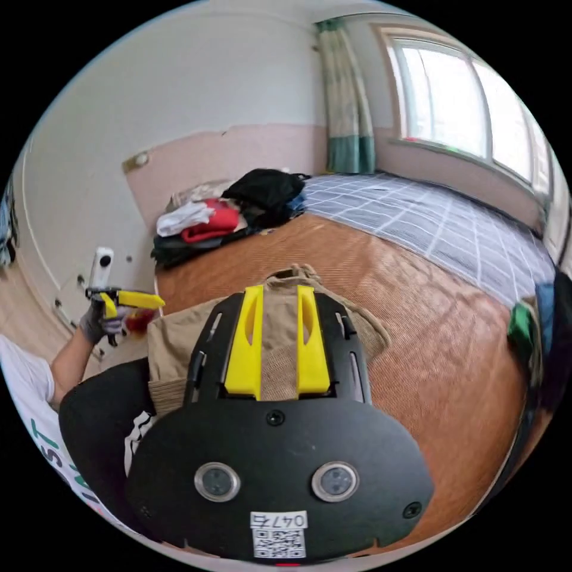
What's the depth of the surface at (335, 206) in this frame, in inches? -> 36.3 in
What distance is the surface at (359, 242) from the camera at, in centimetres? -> 60.5 cm
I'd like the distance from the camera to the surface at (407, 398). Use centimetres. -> 22.9 cm
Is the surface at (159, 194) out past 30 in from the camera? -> yes
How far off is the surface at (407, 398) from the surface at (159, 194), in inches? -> 75.5 in
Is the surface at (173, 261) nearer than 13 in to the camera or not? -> no
